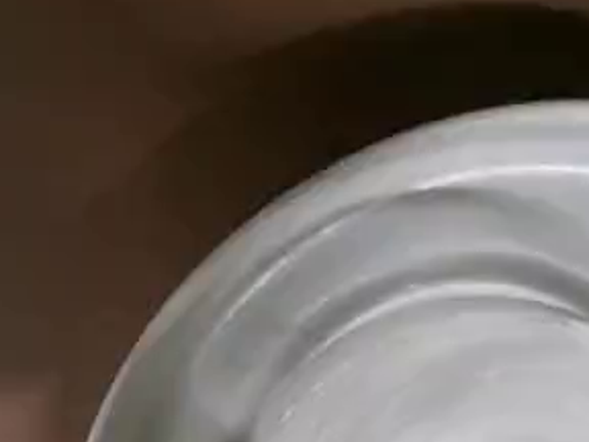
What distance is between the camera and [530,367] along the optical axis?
0.164 metres

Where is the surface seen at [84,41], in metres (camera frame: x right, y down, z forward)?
(-0.039, -0.033, 0.147)

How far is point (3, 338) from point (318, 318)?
62 millimetres

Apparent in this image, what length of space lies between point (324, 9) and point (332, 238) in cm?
4.3

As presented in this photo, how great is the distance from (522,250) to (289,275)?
0.156 ft

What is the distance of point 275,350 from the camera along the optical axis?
0.157m

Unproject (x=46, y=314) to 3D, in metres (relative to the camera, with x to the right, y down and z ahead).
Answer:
(-0.049, 0.018, 0.153)

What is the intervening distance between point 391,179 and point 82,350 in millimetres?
69

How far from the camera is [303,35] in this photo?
151mm

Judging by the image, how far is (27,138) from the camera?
0.148m

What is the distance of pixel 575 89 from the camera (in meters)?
0.159

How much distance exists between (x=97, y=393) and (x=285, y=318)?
0.041m

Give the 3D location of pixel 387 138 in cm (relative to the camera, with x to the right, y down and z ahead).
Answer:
(1.8, -1.6, 15.6)

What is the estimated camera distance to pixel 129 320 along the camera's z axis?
15.6 cm

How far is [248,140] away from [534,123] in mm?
53

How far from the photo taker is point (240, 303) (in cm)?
15.1

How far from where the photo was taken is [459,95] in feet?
0.513

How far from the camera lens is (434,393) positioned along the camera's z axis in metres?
0.162
